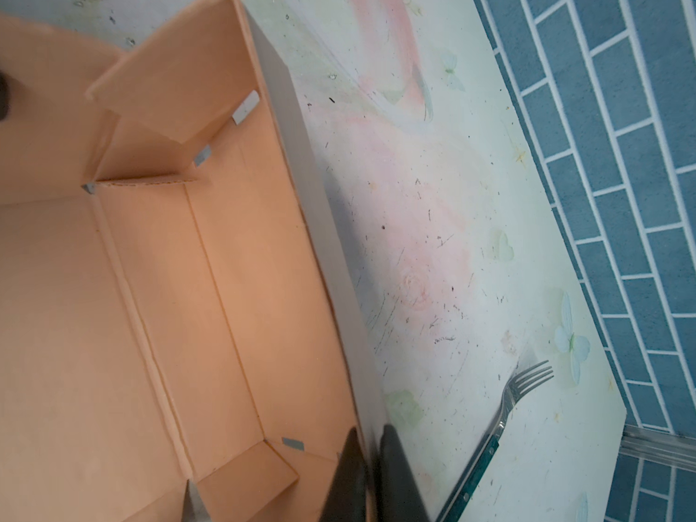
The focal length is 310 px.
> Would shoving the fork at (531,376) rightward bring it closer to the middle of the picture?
No
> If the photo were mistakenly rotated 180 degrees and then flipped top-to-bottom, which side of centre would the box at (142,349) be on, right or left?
Right
